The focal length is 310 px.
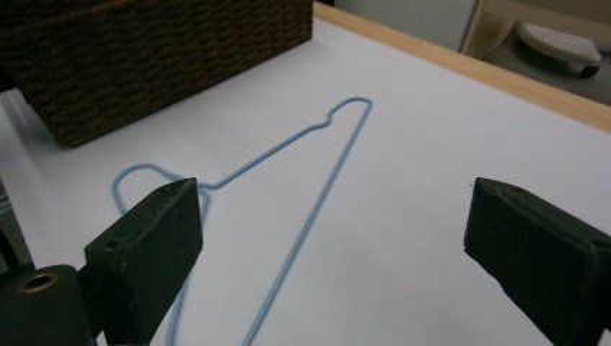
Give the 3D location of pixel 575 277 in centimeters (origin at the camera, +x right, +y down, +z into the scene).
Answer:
(5.4, 2.1, 6.3)

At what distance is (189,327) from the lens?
21.4 cm

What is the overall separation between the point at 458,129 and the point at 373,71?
147mm

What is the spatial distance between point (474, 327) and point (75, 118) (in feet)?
1.332

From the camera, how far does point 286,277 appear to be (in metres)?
0.237

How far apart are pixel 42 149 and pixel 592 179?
56.2 cm

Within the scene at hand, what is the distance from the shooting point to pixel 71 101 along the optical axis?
0.315 m

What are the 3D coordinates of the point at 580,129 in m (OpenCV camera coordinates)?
(0.300, -0.048, 0.339)

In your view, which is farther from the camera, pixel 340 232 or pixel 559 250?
pixel 340 232

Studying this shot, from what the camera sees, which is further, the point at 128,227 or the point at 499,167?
the point at 499,167

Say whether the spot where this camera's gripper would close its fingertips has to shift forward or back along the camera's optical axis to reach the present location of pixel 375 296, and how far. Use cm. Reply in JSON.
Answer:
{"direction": "forward", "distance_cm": 11.2}

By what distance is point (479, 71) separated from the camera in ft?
1.496

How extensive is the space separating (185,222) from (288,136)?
26.8 cm

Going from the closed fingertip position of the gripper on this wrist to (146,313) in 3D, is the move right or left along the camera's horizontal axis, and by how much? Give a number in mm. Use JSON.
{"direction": "left", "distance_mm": 43}

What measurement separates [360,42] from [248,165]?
30.2cm

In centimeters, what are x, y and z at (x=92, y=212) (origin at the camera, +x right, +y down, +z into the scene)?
(-19.3, 3.6, 28.4)

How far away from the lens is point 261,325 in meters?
0.214

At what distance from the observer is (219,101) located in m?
0.393

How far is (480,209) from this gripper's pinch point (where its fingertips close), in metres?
0.048

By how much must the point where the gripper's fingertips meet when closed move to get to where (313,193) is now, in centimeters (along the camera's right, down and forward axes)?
(-0.1, 1.3, 17.8)

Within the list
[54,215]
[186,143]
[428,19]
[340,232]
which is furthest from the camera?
[428,19]

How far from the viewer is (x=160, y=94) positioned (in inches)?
14.49

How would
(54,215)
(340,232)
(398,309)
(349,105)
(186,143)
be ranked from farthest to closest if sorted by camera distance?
(349,105) → (186,143) → (54,215) → (340,232) → (398,309)

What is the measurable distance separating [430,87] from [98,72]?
1.249 feet

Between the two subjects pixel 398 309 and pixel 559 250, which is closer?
pixel 559 250

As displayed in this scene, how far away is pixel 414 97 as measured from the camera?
38.7 centimetres

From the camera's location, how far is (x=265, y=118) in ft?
1.204
